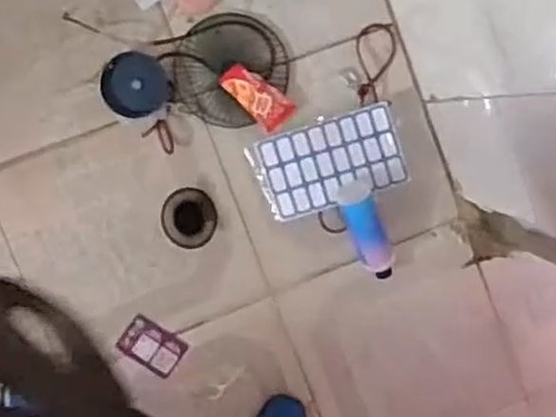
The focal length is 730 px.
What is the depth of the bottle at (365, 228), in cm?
101.4
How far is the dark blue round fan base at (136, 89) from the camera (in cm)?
96.8
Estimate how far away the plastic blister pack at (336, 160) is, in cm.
101.3
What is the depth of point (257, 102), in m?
0.99
